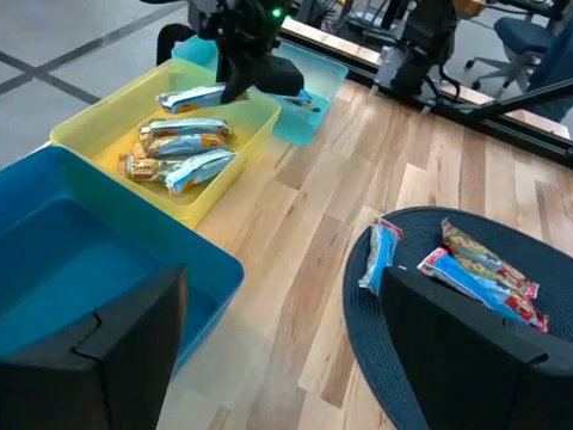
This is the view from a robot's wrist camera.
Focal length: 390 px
### Say which is nearer to the lens: the surface at (161, 370) or the surface at (98, 192). Answer in JSON.
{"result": "surface at (161, 370)"}

### what's the real distance the surface at (303, 278) to the surface at (236, 197)
Report lengths in cm. Answer in JSON.
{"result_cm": 13.9}

### Between the surface at (236, 197) and the surface at (1, 259), which is further from where the shot was taken? Answer in JSON.
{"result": "surface at (236, 197)"}

### how far away is the surface at (303, 278) from the camera in this shot
Report lengths in cm. Answer in JSON.
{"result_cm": 44.0}

### Please verify whether the lens is less than 240 cm from the surface at (30, 120). Answer in JSON.
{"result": true}

### what is distance of the surface at (404, 382) to the camera
Report lengths in cm. Answer in JSON.
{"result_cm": 38.4}

### Say how far the surface at (98, 192) is from the surface at (161, 370). Report lengths in cm. Answer in JSON.
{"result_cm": 36.5}

